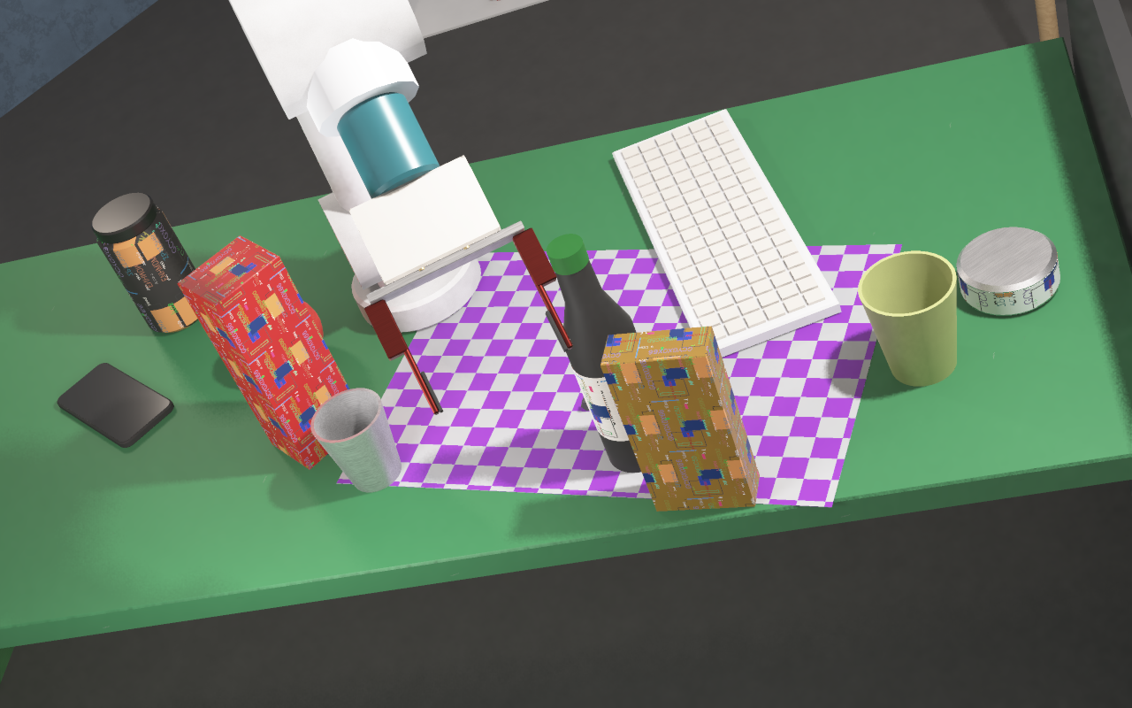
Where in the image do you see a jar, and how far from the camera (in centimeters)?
(146, 259), 171.0 centimeters

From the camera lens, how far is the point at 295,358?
149.2cm

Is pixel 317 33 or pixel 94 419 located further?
pixel 94 419

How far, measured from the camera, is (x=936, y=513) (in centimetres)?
207.8

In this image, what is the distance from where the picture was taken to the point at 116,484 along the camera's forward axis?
63.68 inches

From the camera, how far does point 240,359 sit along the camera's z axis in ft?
4.823

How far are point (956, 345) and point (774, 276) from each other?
8.08 inches

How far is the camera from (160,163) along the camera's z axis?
10.895ft

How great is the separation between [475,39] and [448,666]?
1568 millimetres

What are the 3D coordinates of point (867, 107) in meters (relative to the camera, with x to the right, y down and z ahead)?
(0.311, -0.254, 1.706)

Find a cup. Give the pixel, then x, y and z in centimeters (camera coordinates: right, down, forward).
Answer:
(363, 450), at (-17.8, 8.5, 145.5)

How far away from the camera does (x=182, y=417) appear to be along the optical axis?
166.5cm

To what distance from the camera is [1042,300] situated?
1412 millimetres

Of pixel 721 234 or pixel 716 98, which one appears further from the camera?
pixel 716 98

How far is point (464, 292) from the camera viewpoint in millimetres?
1652

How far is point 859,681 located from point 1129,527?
378 mm

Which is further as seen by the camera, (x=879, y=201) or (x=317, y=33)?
(x=879, y=201)

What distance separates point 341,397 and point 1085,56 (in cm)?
77.7

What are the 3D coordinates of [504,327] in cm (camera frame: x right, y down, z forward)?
(-6.0, -2.6, 161.6)
